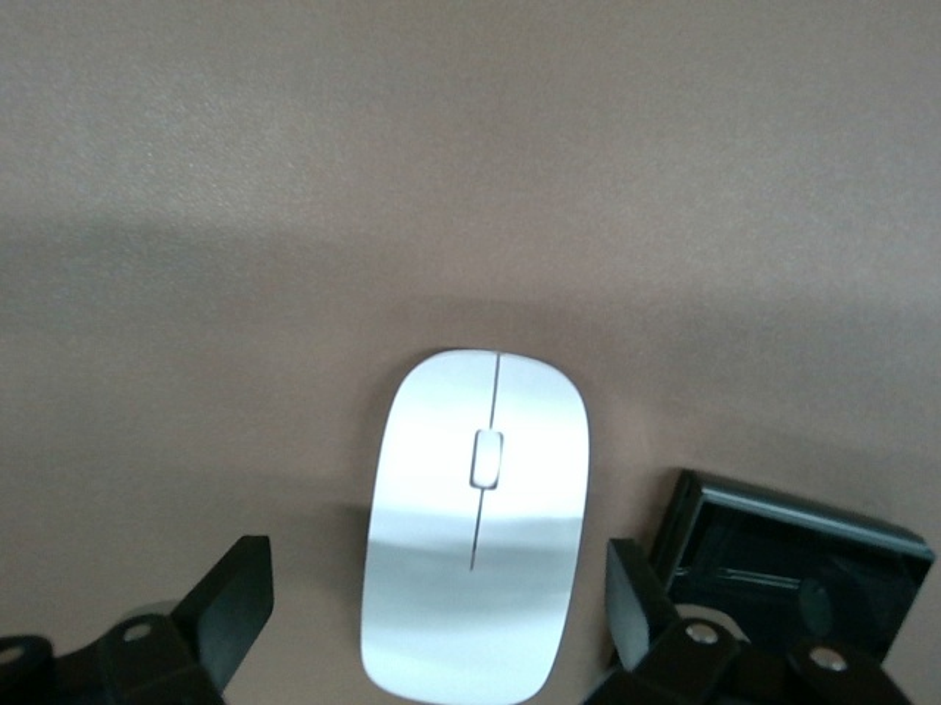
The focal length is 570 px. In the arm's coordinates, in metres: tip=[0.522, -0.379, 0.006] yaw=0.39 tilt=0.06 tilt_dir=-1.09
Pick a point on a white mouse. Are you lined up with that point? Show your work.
White mouse: pixel (478, 520)
Going straight down, the gripper lands at: (439, 574)
Offset right in the picture ~ 0.011 m
Offset up in the picture ~ 0.022 m
Picture right, in the arm's axes = (cos(yaw), sin(yaw)) = (cos(0.39), sin(0.39)) = (0.925, 0.380)
Picture up, in the arm's axes = (-sin(yaw), cos(yaw)) = (-0.380, 0.925)
Move = offset right * picture right + offset up * picture up = 0.011 * (0.925, 0.380) + 0.022 * (-0.380, 0.925) = (0.002, 0.025) m
Target = tip + move = (0.522, -0.379) + (0.002, 0.025) = (0.524, -0.354) m
Distance to move = sqrt(0.002**2 + 0.025**2) = 0.025 m
Lined up (within 0.02 m)? 0.025 >= 0.02, so no
